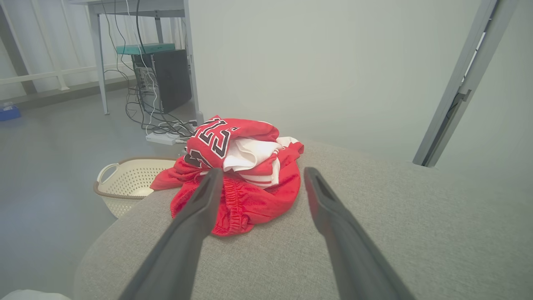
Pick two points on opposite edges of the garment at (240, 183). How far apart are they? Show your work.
True size ≈ 16.4 cm
Endpoints: (189, 139), (278, 215)
Size in pixels = √((278 - 189)² + (215 - 139)²) = 117 px
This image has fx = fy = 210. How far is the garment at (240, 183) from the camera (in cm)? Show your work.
Depth = focal length · true size / size in pixels = 210 · 16.4 / 117 = 29.4 cm
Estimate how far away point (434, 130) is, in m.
0.639
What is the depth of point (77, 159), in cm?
106.7
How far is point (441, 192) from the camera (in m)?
0.350
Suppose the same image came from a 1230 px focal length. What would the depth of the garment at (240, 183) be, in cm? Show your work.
Depth = focal length · true size / size in pixels = 1230 · 16.4 / 117 = 172.4 cm
